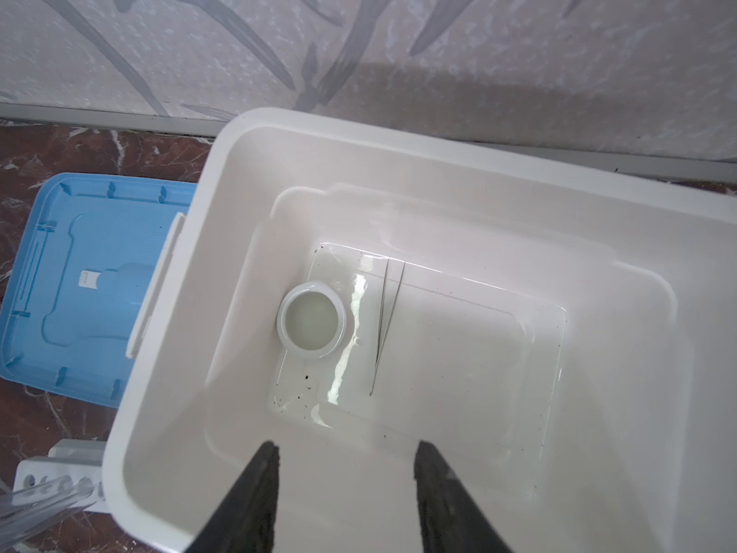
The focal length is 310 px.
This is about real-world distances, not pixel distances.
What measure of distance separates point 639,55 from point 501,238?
0.607 feet

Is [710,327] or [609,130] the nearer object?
[710,327]

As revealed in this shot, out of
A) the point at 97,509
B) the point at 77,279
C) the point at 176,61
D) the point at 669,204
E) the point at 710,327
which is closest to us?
the point at 669,204

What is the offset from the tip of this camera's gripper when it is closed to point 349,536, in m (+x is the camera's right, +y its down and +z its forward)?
(-0.003, 0.100, 0.099)

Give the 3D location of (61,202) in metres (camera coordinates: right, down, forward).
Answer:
(-0.405, -0.092, 0.378)

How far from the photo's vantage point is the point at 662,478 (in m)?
0.20

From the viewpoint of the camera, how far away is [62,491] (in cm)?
25.9

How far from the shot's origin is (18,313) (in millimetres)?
351

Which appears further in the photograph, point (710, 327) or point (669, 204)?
point (710, 327)

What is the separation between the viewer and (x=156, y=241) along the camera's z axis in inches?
14.16

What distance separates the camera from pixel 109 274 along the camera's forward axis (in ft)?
1.16

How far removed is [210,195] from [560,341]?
1.085 feet

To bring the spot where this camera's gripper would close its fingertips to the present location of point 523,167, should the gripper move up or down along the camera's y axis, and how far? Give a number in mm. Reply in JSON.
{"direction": "up", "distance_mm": 105}

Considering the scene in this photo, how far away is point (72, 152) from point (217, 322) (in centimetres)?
40.1

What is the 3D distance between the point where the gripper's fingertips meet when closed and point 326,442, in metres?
0.23

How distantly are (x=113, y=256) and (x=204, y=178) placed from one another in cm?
27.9

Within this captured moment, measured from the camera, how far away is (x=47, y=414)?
0.34 meters

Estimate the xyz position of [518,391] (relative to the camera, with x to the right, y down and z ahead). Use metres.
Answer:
(0.144, 0.104, 0.314)

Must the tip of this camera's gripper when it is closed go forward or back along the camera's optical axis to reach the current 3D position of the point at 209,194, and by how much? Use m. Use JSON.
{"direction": "forward", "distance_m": 0.088}

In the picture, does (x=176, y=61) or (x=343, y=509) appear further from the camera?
(x=176, y=61)

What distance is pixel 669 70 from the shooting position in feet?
0.92

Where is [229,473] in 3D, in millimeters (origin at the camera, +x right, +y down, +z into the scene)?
(-98, 129, 210)

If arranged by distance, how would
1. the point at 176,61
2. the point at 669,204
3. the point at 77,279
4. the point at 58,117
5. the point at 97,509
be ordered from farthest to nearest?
the point at 58,117 → the point at 77,279 → the point at 176,61 → the point at 97,509 → the point at 669,204

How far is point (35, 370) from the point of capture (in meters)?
0.34

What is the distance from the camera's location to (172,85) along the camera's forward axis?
1.197ft

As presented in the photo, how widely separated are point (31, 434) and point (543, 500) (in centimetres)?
55.6

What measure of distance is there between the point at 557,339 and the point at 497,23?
0.873 ft
